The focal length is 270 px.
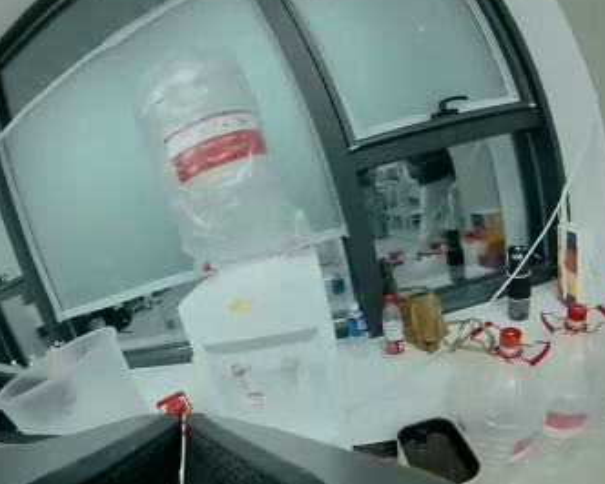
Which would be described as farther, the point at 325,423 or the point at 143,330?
the point at 143,330

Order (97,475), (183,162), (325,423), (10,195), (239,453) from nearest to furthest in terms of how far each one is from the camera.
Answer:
1. (97,475)
2. (239,453)
3. (183,162)
4. (325,423)
5. (10,195)

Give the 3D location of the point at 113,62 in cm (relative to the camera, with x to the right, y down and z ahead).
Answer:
(-77.5, -88.7, 98.9)

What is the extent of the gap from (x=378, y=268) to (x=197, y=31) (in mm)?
1192

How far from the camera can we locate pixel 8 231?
98.0 centimetres

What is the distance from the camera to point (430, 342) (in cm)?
92.6

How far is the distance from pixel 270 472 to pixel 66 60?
6.062 ft

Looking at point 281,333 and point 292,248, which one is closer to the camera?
point 281,333

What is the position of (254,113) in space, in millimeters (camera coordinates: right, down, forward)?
(-86, -268, 562)

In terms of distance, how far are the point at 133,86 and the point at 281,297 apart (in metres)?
1.17

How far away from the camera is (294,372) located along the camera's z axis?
1.876 ft

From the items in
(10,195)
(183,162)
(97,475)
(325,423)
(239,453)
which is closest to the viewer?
(97,475)

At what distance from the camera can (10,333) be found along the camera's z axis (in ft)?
4.10

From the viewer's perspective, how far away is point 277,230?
0.58m

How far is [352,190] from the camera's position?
1.05 metres

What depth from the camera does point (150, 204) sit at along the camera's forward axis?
43.00 inches

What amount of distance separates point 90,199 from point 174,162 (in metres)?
0.94

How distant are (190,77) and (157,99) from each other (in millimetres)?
79

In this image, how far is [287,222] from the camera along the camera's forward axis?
0.59 m

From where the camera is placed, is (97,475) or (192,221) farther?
(192,221)

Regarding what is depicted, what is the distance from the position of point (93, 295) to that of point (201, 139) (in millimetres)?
1219

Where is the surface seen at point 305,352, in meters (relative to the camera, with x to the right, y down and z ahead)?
(0.015, 0.224, 0.558)

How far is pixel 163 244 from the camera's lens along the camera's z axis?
3.684 ft
